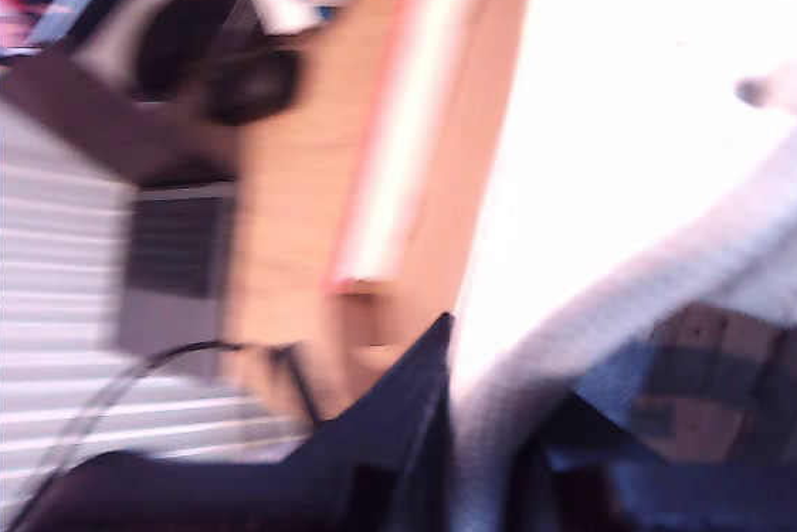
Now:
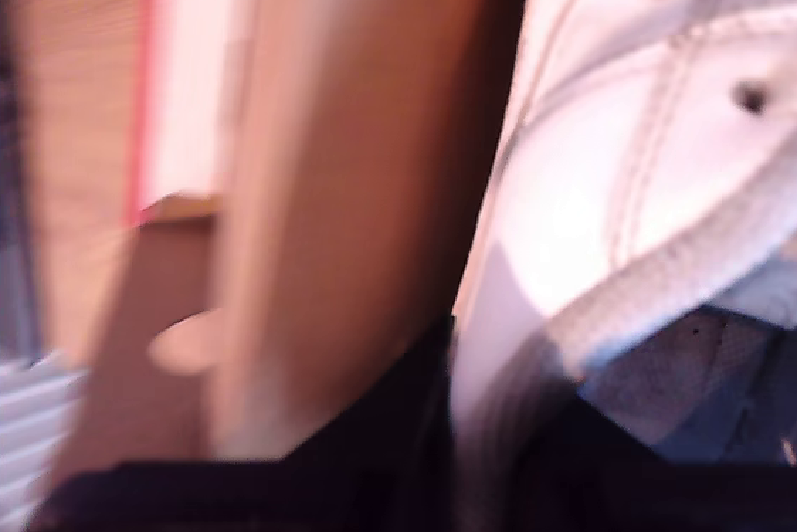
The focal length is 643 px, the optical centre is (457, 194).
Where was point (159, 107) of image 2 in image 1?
[362, 213]
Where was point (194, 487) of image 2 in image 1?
on the gripper
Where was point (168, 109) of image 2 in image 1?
[367, 215]
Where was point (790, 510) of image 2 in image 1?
on the gripper
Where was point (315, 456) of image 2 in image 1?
on the gripper
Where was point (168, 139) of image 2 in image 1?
[363, 233]
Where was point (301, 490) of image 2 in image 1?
on the gripper
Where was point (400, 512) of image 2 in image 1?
on the gripper
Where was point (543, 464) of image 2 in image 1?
on the gripper
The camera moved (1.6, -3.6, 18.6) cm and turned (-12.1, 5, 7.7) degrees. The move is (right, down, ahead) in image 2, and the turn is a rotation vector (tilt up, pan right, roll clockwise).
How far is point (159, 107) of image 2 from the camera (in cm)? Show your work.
Match in image 1: (362, 213)
Lens distortion: small
Corrected for the turn = (362, 213) rotated by (12.1, -5, -7.7) degrees = (296, 92)
Shift in x = 296 - 159 = 137 px
Pixels from centre = 296 - 457 = -161 px
Depth = (focal length * move right - pixels from centre * move ahead) / shift = (643 * 1.6 - (-161) * 18.6) / 137 = (1028.8 - (-2994.6)) / 137 = 4023.4 / 137 = 29.4 cm
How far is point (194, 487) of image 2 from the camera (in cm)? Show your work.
Match in image 1: it moves with the camera, so can't triangulate
Estimated depth: about 5.5 cm
